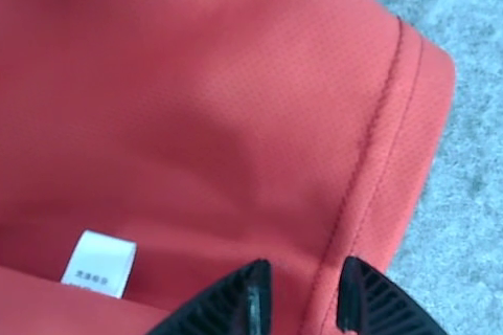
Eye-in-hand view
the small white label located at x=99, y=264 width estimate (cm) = 1.7
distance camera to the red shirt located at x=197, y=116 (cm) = 12.9
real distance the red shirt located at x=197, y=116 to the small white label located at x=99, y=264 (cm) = 4.9
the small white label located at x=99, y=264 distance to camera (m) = 0.133
